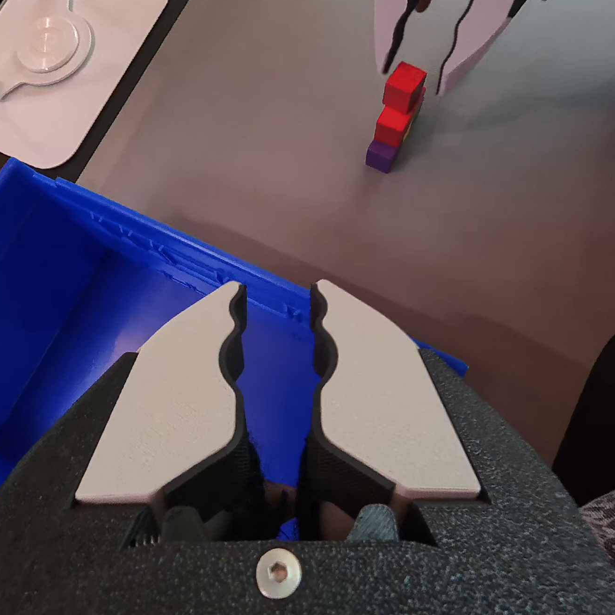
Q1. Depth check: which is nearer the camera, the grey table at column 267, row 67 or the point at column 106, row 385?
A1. the point at column 106, row 385

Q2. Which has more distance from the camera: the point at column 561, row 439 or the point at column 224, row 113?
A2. the point at column 224, row 113

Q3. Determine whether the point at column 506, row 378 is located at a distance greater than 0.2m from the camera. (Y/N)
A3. Y

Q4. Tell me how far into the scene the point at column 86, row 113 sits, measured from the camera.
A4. 0.335m

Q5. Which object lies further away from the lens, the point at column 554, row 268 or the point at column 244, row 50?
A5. the point at column 244, row 50

